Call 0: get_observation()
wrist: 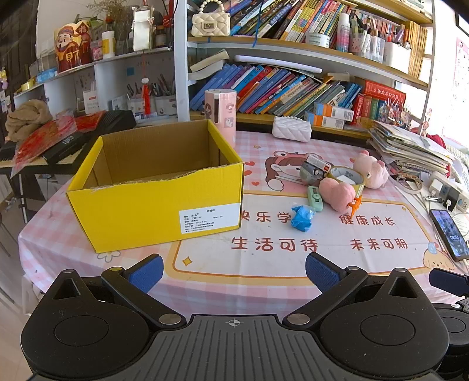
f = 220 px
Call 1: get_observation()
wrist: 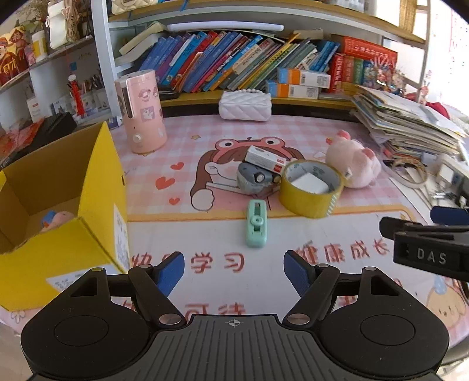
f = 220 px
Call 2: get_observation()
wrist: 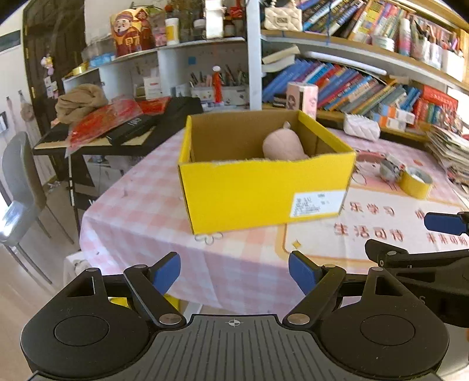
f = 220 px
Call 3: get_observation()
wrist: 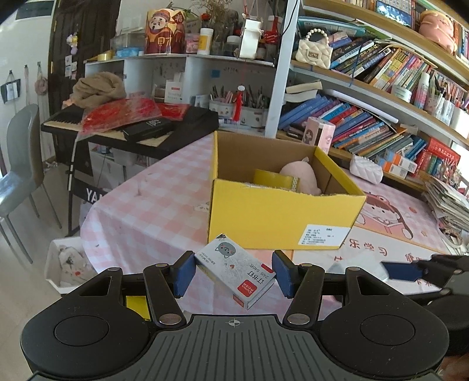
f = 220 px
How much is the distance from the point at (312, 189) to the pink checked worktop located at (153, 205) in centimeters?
31.1 cm

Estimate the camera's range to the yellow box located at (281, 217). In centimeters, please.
30.1 cm

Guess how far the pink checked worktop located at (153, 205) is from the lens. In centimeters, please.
38.7 cm

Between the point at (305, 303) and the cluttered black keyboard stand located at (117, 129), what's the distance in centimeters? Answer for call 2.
72.1 cm

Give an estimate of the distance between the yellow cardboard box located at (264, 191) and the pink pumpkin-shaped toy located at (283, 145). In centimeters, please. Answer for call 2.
15.7 cm

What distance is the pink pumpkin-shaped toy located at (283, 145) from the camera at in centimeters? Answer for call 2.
39.3 cm

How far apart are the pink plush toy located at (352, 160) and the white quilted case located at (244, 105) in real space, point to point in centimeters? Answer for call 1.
28.9 cm

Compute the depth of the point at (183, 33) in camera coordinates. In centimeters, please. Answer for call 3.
75.3 cm

